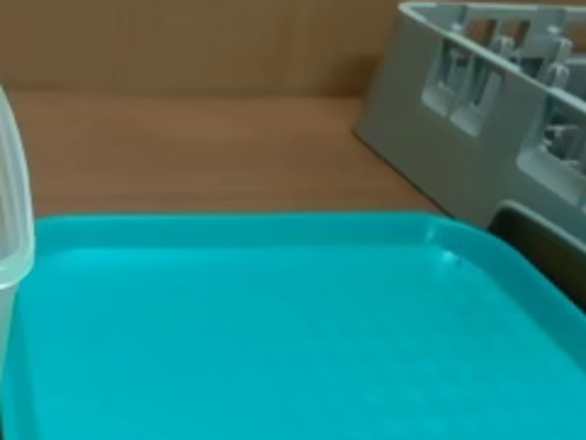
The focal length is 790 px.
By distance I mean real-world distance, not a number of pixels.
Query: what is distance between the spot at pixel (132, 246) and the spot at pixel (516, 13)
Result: 39.2 centimetres
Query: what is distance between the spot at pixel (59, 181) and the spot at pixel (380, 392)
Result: 23.5 centimetres
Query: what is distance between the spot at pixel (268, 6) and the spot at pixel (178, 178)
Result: 19.1 centimetres
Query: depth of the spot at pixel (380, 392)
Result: 37.9 centimetres
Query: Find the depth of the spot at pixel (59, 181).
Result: 48.3 centimetres
